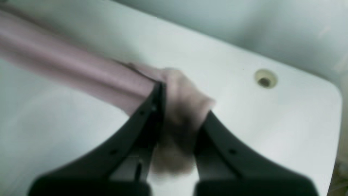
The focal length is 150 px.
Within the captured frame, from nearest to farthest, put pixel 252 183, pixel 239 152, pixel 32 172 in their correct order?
1. pixel 252 183
2. pixel 239 152
3. pixel 32 172

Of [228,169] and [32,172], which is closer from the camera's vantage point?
[228,169]

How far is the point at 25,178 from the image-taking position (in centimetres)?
34.6

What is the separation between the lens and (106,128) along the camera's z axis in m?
0.390

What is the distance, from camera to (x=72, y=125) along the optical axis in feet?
1.291

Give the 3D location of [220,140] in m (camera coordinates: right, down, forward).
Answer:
(0.020, 0.018, 0.065)

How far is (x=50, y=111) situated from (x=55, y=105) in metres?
0.019

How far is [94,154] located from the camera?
56 mm

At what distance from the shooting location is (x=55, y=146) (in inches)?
14.77

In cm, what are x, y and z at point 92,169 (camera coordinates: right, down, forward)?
(-2.7, 2.3, 4.9)

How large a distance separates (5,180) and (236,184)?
0.548 meters

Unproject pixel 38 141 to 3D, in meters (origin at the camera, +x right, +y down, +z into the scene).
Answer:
(-0.350, 0.111, 0.379)

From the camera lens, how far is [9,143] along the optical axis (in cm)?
37.8

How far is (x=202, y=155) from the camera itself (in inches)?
3.12

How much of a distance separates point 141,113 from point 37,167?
1.465ft

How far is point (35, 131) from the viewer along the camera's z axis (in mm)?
389

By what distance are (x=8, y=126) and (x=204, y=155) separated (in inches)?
22.07

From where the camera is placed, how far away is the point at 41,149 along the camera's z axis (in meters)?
0.373

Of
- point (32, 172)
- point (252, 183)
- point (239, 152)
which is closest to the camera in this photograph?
point (252, 183)

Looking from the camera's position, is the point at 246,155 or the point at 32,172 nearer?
the point at 246,155

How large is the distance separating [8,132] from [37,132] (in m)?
0.081

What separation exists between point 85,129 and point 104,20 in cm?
33.9

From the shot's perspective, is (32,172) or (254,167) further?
(32,172)
